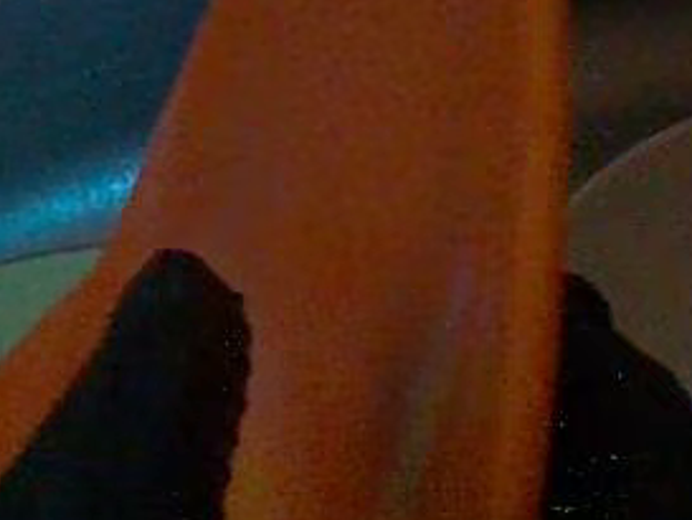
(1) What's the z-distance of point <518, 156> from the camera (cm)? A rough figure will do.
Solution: Approximately 8 centimetres.
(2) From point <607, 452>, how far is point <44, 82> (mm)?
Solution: Around 266 millimetres, point to point.
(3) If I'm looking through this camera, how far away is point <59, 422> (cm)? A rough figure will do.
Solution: It's roughly 7 centimetres from the lens.
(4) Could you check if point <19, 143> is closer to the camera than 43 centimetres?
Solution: yes
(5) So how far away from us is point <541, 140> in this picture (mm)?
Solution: 75 millimetres.
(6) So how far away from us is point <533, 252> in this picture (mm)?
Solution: That's 74 millimetres.
